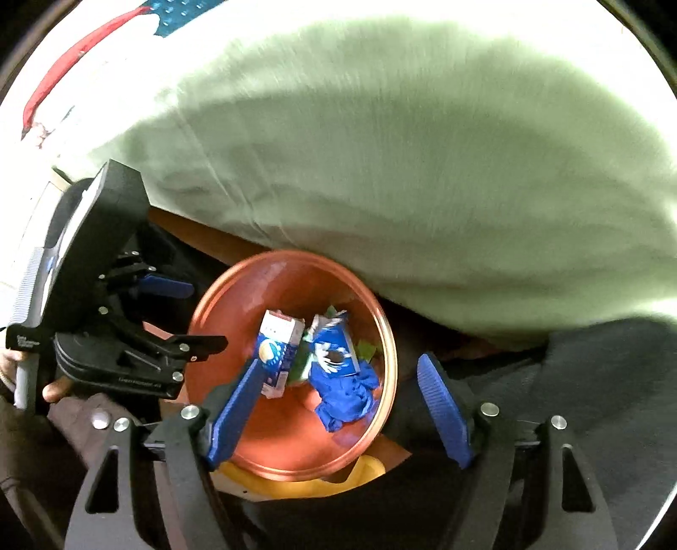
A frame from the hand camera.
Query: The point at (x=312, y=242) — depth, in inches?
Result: Around 9.1 in
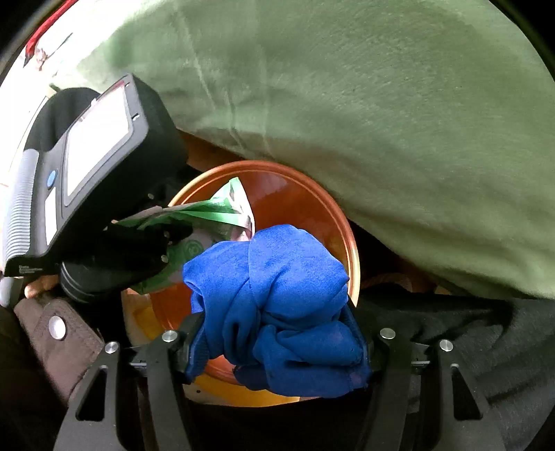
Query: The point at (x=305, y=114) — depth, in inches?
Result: Around 4.4 in
